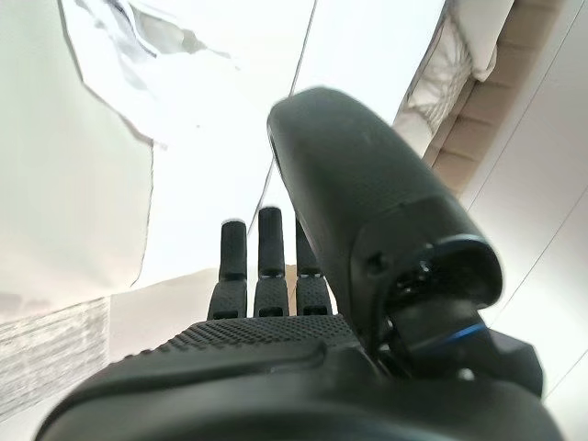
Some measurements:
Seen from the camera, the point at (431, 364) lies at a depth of 46 mm.
